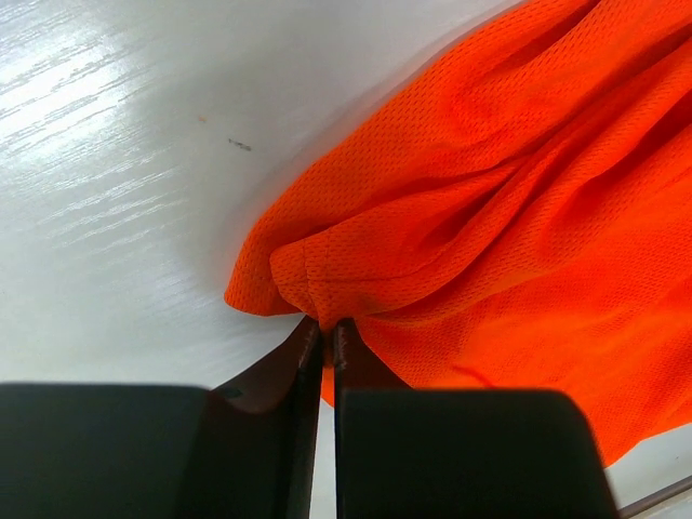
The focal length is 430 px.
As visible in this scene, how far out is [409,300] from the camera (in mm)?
139

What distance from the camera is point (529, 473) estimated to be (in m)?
0.030

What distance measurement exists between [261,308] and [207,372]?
0.036 m

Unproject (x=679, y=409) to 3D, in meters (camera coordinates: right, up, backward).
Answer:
(0.176, -0.077, -0.220)

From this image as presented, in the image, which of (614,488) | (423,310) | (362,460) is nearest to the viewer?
(362,460)

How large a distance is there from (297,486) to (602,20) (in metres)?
0.130

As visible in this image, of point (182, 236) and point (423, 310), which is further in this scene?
point (423, 310)

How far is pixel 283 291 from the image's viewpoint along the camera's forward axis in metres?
0.133

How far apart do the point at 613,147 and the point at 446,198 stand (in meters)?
0.053

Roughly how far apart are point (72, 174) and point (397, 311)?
10.3 cm

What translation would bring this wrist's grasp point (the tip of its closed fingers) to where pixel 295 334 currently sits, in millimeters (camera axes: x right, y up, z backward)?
(-7, -2, 37)

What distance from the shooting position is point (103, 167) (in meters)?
0.106

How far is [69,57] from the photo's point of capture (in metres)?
0.092

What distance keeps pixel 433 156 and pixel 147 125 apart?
2.99 inches

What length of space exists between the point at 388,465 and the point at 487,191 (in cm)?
11.7

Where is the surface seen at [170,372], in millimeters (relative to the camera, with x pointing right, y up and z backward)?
(-62, -39, -148)

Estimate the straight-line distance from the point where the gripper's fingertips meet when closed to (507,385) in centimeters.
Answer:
9.0

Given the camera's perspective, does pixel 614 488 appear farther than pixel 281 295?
Yes

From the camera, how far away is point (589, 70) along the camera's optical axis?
11.8 cm

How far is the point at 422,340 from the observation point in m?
0.155

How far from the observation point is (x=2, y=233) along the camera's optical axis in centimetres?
10.9

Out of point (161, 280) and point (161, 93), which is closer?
point (161, 93)

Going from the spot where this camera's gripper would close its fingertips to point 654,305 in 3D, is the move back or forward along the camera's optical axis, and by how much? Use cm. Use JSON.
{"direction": "forward", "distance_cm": 2.5}

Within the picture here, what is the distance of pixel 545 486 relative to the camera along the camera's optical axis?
0.029m

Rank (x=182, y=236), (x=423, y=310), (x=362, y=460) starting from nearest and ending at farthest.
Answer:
(x=362, y=460) → (x=182, y=236) → (x=423, y=310)

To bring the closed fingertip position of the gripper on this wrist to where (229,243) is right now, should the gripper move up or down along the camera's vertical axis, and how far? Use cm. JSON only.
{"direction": "up", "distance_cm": 2.2}

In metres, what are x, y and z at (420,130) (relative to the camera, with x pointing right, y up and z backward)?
(0.020, 0.036, -0.114)
